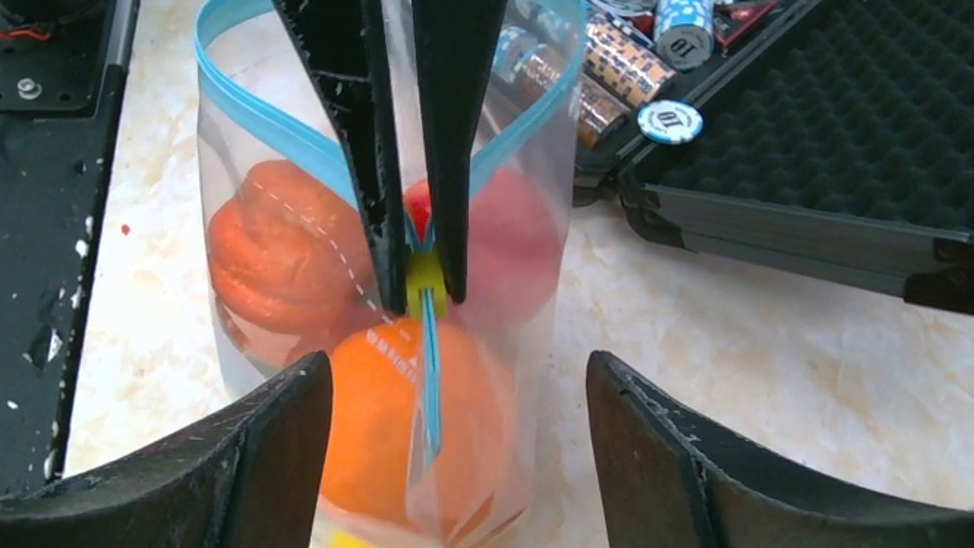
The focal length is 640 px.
In this wrist-cam shot, is the case at 883,173 on the left or the right side of the fingers?
Answer: right
How far does the arm still need to advance before the fingertips are even with the case at 883,173 (millimetres)? No need to be exact. Say it as you would aloud.
Answer: one hundred seventy-nine millimetres
